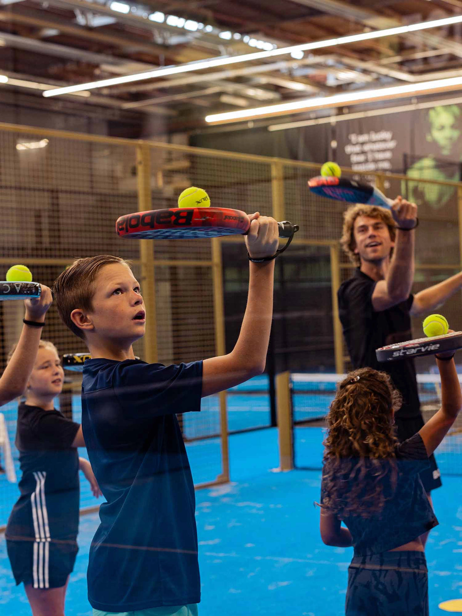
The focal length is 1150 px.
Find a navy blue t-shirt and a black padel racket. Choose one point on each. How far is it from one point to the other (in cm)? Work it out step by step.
Navy blue t-shirt: at (141, 483), depth ≈ 272.7 cm
Black padel racket: at (189, 223), depth ≈ 266.1 cm
Offset in the image plane ≈ 62.3 cm
Depth offset = 272.7 - 266.1 = 6.6 cm
Total distance = √(offset in the image plane² + depth offset²) = √(62.3² + 6.6²) = 62.6 cm
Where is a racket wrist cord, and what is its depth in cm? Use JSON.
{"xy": [278, 251], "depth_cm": 258.1}
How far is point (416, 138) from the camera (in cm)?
366.6
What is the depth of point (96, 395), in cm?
271.0
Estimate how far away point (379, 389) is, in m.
3.208
